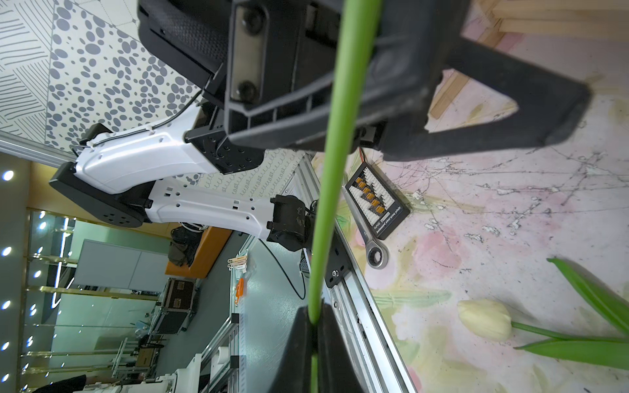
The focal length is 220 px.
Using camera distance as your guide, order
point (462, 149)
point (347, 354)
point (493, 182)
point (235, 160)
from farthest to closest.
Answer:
point (493, 182) > point (235, 160) > point (462, 149) > point (347, 354)

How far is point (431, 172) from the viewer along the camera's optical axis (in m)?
0.342

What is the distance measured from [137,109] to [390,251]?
64.7 cm

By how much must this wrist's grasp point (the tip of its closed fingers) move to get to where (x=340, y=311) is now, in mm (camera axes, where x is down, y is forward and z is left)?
(151, 304, -51)

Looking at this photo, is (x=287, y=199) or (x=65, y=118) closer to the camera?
(x=287, y=199)

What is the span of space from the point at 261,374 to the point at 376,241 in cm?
44.2

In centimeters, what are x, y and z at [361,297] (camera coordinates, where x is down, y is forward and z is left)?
(16.8, 37.8, -8.6)

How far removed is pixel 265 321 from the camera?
1.991 feet

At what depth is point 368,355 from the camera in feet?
1.103

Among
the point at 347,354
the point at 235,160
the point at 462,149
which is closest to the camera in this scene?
the point at 347,354

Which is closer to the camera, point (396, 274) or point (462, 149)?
point (462, 149)

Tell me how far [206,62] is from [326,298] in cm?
41.7

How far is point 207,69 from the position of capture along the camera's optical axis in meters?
0.170

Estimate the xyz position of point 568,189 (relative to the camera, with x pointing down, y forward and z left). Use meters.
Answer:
(-0.002, 0.219, -0.256)

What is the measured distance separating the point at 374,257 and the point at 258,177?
1.560ft

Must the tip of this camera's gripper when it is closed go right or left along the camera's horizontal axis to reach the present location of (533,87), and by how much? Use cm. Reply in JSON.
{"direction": "right", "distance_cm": 7.1}

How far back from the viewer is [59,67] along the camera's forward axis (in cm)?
46.3

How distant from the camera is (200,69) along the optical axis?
0.555ft

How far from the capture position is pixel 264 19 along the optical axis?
0.252 feet

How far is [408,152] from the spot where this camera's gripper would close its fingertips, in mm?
91

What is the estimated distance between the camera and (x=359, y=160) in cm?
48.6

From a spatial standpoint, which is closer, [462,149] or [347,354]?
[347,354]

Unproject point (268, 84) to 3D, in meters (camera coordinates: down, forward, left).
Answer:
(-0.037, 0.082, 0.016)

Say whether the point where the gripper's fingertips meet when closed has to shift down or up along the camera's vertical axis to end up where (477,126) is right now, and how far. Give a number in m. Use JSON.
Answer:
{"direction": "up", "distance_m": 0.074}

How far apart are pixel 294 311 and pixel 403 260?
11.77 inches

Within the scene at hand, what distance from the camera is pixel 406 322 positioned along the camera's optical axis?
1.004ft

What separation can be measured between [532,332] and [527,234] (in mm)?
88
